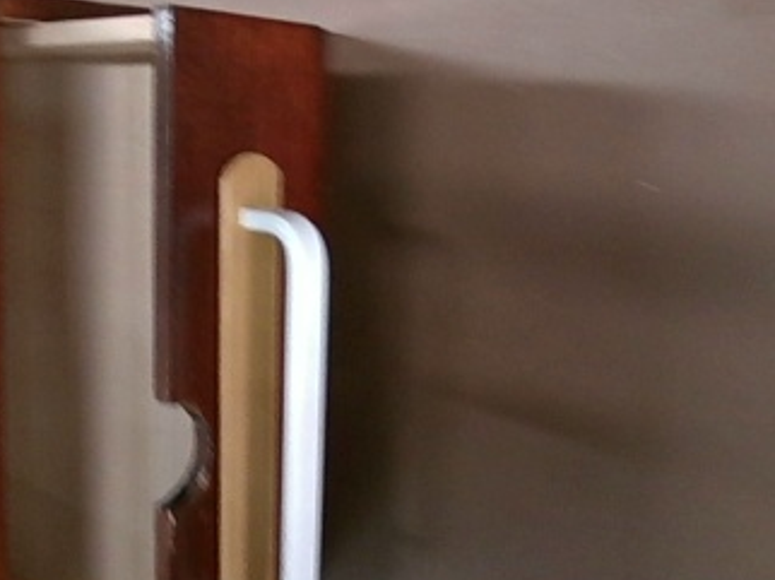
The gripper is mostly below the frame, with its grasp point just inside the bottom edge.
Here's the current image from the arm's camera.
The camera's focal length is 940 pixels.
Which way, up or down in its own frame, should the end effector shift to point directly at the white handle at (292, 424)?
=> Down
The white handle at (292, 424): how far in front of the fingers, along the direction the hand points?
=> Roughly 7.3 inches
